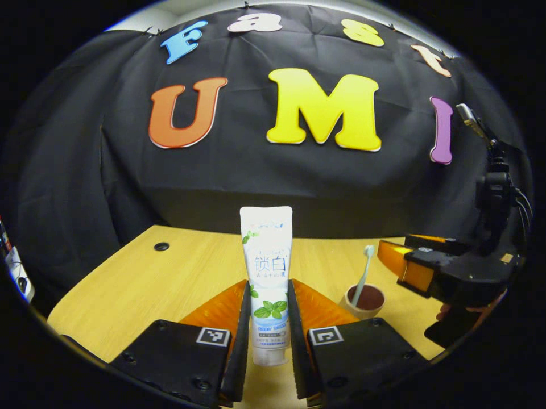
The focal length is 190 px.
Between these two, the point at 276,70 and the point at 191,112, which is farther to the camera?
the point at 191,112

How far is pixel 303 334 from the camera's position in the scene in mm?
66

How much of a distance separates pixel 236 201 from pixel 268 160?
6.75 inches

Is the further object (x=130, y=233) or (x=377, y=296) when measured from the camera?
(x=130, y=233)

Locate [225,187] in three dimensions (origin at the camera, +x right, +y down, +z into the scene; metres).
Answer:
(-0.144, -0.060, 0.530)

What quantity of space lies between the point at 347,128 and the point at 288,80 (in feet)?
0.839

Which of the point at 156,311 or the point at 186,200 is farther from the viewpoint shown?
the point at 186,200

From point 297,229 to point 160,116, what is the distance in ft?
2.177

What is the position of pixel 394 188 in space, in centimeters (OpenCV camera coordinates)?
(41.3, -6.4, 50.7)

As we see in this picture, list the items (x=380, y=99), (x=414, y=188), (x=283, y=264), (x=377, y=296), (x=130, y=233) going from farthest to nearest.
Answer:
(x=130, y=233)
(x=414, y=188)
(x=380, y=99)
(x=377, y=296)
(x=283, y=264)

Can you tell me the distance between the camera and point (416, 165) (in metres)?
0.471

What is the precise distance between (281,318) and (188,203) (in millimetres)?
534

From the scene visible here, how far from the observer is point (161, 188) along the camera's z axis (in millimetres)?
531

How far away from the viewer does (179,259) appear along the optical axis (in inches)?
15.59

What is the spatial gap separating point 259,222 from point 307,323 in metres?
0.088

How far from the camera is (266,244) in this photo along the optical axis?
12.9 cm

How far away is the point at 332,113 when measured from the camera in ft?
1.510

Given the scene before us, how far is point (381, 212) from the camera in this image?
21.10 inches

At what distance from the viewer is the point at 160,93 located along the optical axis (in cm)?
45.1

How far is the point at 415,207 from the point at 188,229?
0.841m

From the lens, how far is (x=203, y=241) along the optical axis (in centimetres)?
50.3

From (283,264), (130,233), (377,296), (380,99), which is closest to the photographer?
(283,264)

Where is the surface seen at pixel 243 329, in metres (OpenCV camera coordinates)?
(-0.016, 0.076, 0.074)
